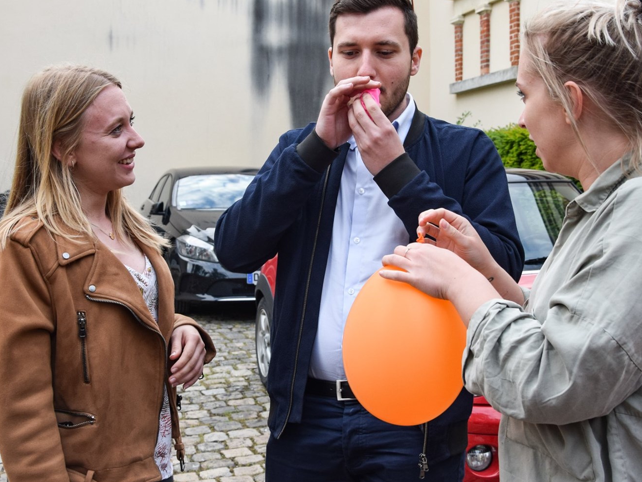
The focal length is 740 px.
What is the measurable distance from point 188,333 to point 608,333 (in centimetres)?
134

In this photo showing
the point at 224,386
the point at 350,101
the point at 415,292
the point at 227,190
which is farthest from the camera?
the point at 227,190

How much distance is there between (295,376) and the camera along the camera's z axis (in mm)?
2064

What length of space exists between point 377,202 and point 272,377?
0.58m

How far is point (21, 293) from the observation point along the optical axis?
178cm

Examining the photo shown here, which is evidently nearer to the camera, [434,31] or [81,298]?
[81,298]

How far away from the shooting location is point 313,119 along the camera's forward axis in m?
16.1

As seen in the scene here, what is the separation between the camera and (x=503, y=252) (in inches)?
80.2

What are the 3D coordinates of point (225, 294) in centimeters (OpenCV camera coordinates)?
(-113, 63, 876)

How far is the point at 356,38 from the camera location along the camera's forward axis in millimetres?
2102

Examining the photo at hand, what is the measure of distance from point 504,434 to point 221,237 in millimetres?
1030

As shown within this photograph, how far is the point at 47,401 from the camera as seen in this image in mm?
1784

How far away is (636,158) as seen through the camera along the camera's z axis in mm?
1442

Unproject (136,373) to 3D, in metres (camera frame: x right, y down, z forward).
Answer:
(-0.49, 0.35, 2.00)

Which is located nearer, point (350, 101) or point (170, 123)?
point (350, 101)

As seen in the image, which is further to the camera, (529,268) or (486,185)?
(529,268)

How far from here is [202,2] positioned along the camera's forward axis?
15.6 metres

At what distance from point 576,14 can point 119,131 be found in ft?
4.26

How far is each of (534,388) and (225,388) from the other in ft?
17.5

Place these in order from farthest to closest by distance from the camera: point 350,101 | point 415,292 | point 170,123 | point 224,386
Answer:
1. point 170,123
2. point 224,386
3. point 350,101
4. point 415,292

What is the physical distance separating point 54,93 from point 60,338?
0.68 m

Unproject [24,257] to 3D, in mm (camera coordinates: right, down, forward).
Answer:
(-730, 39, 1823)

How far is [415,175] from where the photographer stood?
75.1 inches
